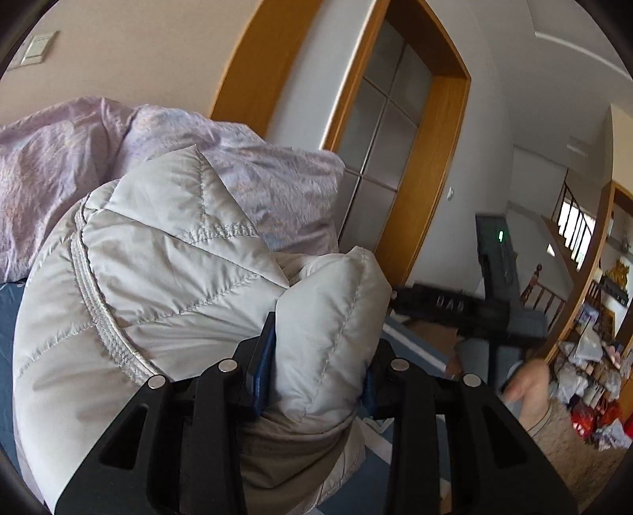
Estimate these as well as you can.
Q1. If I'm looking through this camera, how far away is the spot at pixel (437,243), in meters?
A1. Looks like 1.603 m.

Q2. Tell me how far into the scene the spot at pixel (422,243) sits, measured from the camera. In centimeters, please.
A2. 143.7 cm.

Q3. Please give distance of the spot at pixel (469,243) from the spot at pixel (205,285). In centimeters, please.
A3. They're about 269.8 cm apart.

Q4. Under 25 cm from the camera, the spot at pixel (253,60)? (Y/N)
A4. N

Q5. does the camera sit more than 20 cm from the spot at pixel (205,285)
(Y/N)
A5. N

